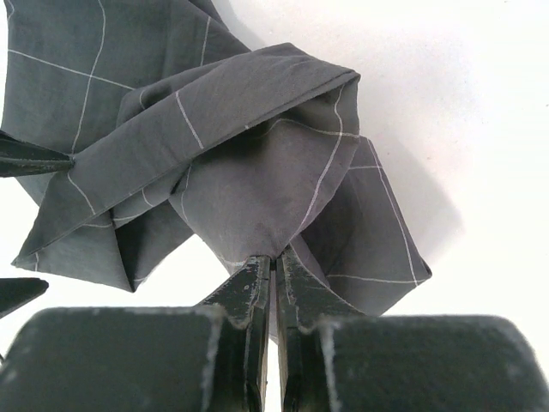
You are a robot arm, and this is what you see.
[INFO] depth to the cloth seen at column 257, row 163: 17 centimeters
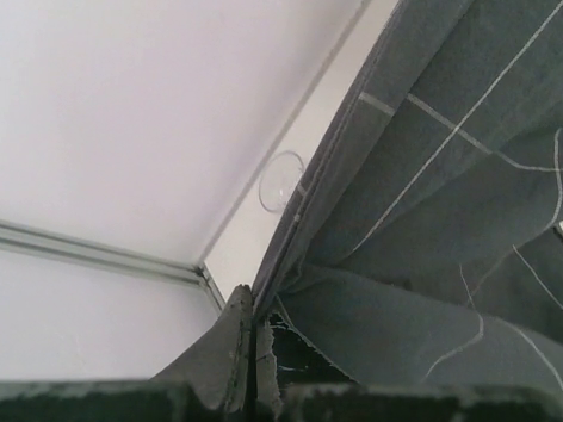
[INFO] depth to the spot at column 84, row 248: 74 centimeters
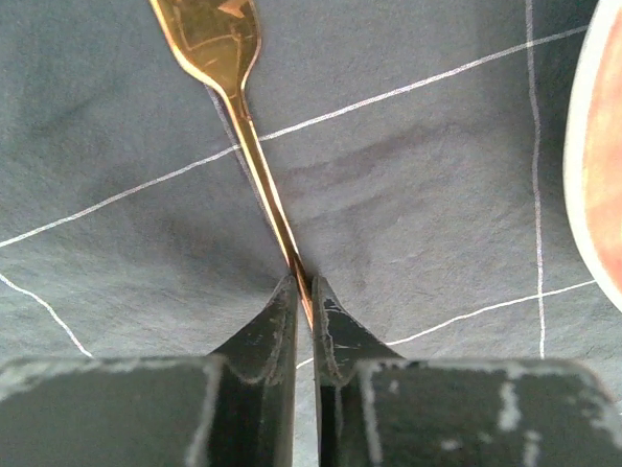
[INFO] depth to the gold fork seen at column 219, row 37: 10 centimeters
